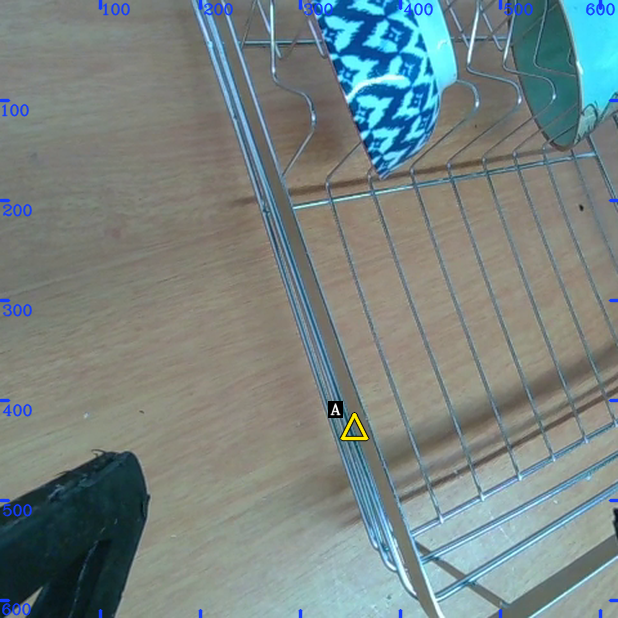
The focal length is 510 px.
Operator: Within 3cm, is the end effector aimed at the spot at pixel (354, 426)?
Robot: No
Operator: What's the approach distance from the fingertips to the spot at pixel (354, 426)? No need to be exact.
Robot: 8cm
